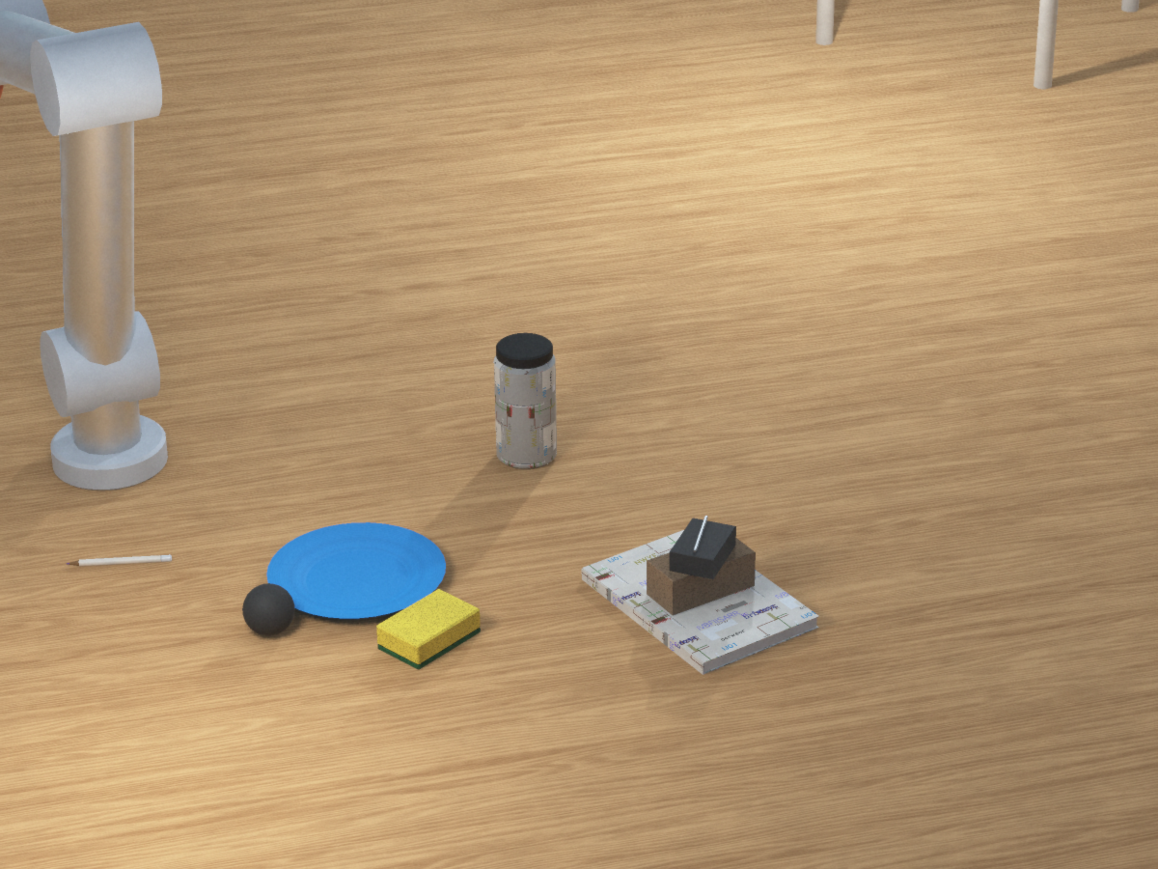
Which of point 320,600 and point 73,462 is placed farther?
point 73,462

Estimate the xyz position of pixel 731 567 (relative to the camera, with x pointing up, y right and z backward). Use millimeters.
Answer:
(-145, 167, -3029)

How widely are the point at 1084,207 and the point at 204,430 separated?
133.8 centimetres

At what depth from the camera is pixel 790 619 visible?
300.3 centimetres

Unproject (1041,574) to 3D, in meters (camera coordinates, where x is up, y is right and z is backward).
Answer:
(-0.158, 0.519, -3.104)

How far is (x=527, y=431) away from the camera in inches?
129.35

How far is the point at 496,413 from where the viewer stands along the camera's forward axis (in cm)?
330.3

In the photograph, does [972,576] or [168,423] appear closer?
[972,576]

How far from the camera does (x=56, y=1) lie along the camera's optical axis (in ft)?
15.433

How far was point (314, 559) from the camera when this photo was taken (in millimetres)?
3136

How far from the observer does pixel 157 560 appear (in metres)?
3.142

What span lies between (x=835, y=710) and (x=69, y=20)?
2290 mm

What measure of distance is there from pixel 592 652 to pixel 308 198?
1240mm

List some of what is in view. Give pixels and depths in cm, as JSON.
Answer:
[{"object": "jar", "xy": [525, 401], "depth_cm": 326.5}, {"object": "ball", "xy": [268, 609], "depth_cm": 297.8}]

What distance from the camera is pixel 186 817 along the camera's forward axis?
2.735 metres

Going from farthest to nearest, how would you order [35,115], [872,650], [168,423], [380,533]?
[35,115]
[168,423]
[380,533]
[872,650]

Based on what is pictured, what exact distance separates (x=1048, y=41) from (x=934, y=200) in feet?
1.540

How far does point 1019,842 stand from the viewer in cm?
268.7
